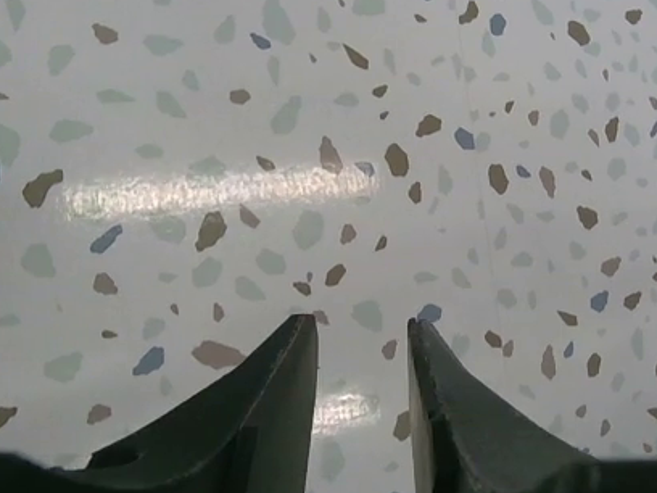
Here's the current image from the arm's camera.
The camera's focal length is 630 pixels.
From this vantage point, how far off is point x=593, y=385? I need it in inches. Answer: 15.6 inches
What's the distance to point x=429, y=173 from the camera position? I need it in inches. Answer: 14.0 inches
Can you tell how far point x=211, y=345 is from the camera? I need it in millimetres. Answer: 303 millimetres
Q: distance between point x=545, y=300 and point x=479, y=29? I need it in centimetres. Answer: 17.4 centimetres
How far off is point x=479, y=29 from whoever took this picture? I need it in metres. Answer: 0.376 metres
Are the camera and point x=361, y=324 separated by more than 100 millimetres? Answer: yes
